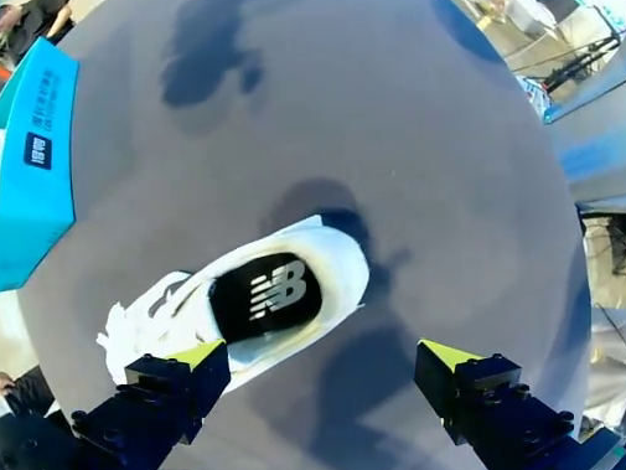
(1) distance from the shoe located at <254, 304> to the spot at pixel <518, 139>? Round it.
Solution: 35 centimetres.
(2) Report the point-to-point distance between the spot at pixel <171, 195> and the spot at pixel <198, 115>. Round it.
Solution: 9 centimetres.
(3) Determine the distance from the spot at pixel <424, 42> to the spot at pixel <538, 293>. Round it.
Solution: 34 centimetres.
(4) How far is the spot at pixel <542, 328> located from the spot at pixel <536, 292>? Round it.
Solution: 5 centimetres.
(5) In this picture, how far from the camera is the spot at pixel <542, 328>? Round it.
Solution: 22 centimetres.
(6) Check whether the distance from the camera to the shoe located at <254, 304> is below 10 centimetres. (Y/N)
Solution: N.
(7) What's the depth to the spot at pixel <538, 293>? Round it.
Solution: 22 centimetres.
